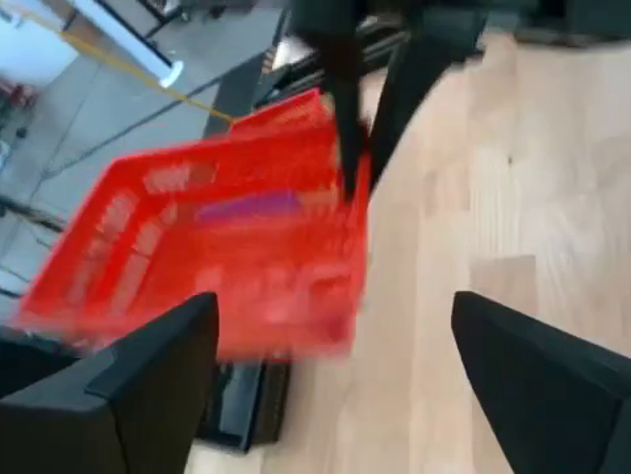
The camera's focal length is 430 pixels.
**For alignment with the red basket at <218, 216>, is a left correction of the hand required? Answer yes or no.**
Yes.

**Would a 9.8 centimeters advance of the TCP along its approach vector fall short of the red basket at <218, 216>? Answer yes or no.**
Yes.

